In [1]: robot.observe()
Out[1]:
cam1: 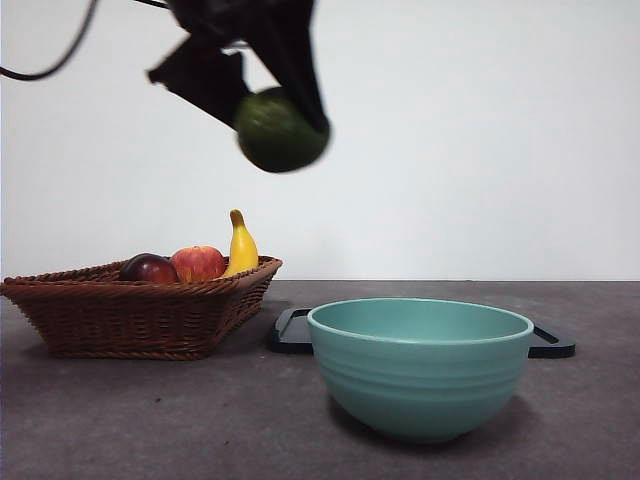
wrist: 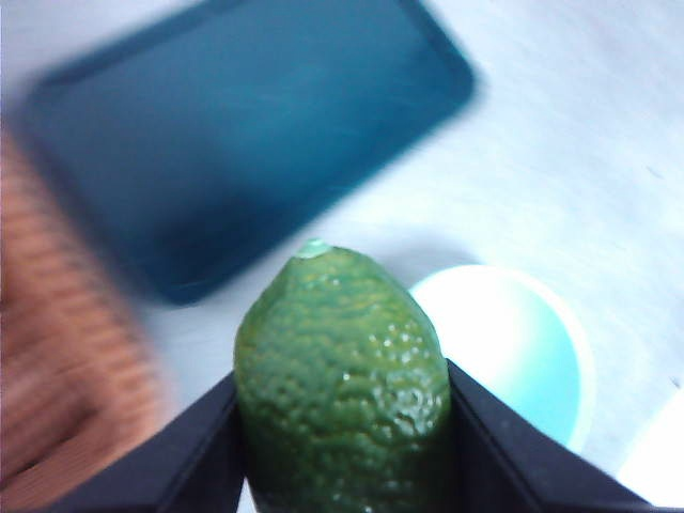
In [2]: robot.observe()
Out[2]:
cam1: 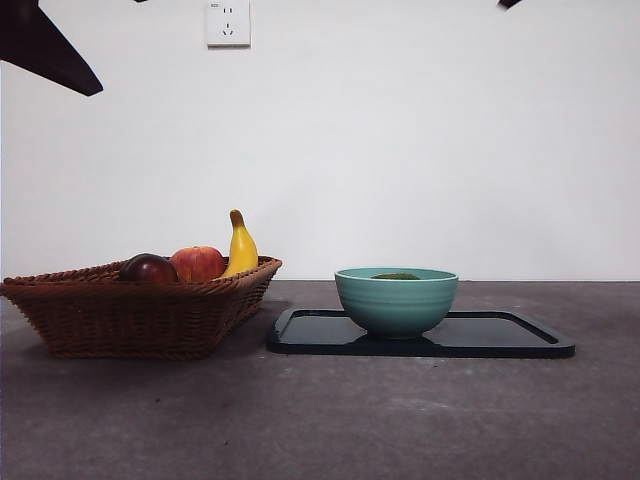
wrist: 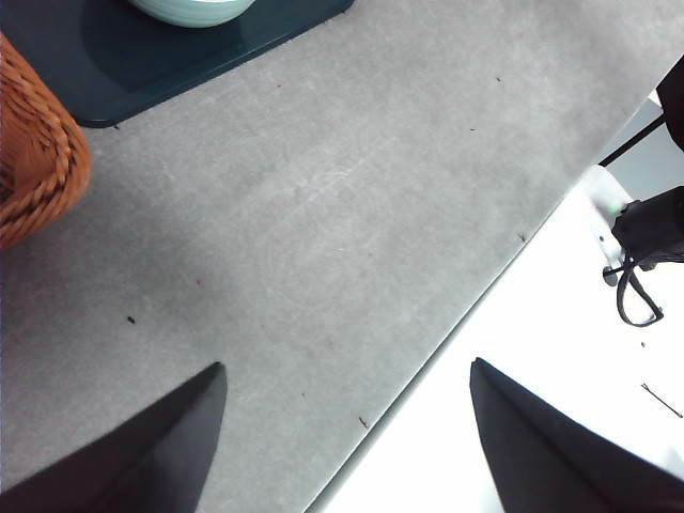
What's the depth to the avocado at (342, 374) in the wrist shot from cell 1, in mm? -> The depth is 83 mm.
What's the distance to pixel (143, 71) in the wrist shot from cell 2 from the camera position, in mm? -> The camera is 322 mm from pixel (143, 71) in the wrist shot from cell 2.
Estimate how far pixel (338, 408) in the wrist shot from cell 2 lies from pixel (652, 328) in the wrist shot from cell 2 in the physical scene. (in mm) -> The distance is about 338 mm.
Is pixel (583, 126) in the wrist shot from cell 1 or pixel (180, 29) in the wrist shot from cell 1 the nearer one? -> That's pixel (180, 29) in the wrist shot from cell 1.
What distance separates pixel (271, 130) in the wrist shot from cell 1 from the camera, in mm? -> The depth is 316 mm.
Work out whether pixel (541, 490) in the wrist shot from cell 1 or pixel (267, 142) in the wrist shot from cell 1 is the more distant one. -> Pixel (267, 142) in the wrist shot from cell 1, I'd say.
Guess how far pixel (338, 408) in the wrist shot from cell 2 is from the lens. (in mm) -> Close to 319 mm.
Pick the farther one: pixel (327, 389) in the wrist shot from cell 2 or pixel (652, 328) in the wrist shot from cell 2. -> Pixel (652, 328) in the wrist shot from cell 2 lies farther out.
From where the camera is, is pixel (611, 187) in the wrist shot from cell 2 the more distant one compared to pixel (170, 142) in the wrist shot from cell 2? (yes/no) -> yes
